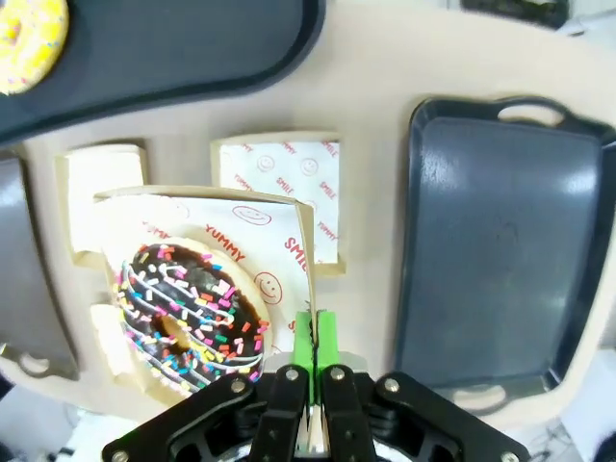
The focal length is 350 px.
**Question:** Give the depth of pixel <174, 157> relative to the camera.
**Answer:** 35.7 cm

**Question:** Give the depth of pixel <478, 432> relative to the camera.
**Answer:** 7.9 cm

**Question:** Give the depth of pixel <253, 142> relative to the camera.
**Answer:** 34.6 cm

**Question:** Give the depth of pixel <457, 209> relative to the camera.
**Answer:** 35.1 cm

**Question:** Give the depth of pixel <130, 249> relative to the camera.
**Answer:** 17.2 cm

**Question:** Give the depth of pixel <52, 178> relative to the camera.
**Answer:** 37.4 cm

